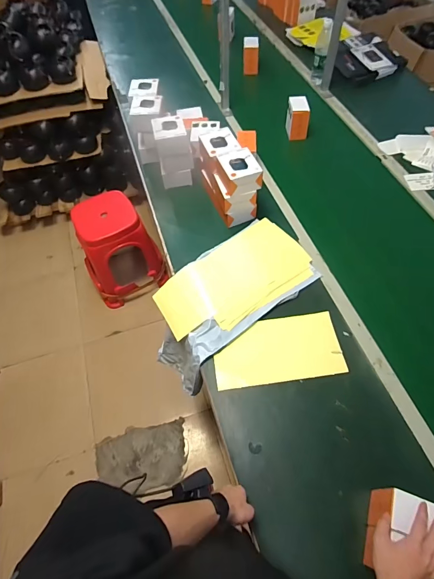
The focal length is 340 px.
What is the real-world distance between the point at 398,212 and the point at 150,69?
1245 mm

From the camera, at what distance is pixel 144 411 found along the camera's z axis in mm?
1418

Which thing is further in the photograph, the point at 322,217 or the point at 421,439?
the point at 322,217

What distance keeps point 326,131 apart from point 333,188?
0.839ft

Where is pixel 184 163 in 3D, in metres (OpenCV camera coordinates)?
(-0.101, -0.400, 1.071)

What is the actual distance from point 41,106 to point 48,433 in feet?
4.863

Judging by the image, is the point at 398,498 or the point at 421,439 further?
the point at 421,439

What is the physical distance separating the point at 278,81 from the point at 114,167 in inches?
36.43

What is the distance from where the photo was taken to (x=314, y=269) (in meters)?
0.947

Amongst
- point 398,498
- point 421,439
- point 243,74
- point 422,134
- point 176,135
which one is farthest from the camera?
point 243,74

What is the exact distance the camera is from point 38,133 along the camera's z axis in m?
1.613

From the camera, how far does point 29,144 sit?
163.6 centimetres

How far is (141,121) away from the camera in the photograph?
3.708 ft

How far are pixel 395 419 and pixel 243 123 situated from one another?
45.78 inches

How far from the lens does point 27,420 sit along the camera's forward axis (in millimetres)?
1401

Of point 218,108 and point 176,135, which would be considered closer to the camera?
point 176,135

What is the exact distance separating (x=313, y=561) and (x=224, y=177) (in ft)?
2.853

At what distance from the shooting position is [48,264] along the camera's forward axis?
6.037 feet

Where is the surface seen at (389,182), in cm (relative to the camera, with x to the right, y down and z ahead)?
(53.5, -33.0, 104.7)

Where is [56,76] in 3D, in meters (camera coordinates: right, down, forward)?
(-0.731, -0.966, 1.539)

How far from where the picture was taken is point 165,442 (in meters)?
1.365

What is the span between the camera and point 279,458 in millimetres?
716

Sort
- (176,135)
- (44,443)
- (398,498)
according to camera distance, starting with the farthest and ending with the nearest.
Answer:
(44,443), (176,135), (398,498)
